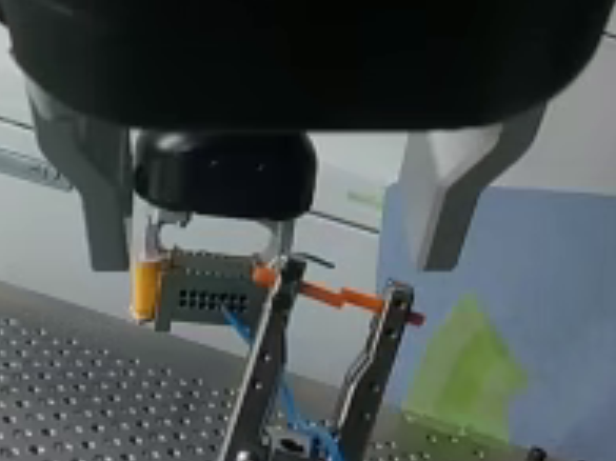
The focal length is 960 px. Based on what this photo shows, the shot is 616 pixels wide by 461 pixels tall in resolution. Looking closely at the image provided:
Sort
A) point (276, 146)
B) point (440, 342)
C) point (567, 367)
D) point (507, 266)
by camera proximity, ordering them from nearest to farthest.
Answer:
point (276, 146)
point (440, 342)
point (567, 367)
point (507, 266)

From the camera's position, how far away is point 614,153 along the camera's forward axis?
1.251m

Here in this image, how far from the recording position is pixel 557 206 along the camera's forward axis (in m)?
1.089

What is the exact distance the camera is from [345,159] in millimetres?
1158

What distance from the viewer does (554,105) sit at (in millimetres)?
1243

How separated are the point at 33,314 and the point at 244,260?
0.857ft

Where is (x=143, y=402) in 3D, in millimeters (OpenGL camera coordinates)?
(-90, -95, -524)

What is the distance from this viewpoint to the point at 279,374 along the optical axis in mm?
220

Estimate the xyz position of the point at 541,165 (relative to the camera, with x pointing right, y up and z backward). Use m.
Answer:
(0.292, 0.082, -1.252)

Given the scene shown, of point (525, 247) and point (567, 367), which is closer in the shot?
point (567, 367)

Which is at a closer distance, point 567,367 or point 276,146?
point 276,146

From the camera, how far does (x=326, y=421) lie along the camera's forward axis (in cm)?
58.0

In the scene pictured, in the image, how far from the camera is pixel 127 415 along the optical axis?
0.503 meters

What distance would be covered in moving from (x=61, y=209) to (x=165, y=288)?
75.6 cm

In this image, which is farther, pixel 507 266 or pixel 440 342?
pixel 507 266

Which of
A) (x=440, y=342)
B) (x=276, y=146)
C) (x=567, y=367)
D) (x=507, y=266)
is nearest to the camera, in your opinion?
(x=276, y=146)

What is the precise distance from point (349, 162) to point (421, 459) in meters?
0.616

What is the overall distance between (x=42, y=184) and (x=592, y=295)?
603 mm

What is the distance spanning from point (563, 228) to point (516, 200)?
0.065m

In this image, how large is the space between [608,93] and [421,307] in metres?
0.458

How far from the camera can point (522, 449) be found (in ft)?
2.144

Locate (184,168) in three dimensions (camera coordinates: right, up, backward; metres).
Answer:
(-0.046, 0.023, -0.357)

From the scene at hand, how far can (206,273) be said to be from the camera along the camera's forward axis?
1.242 feet
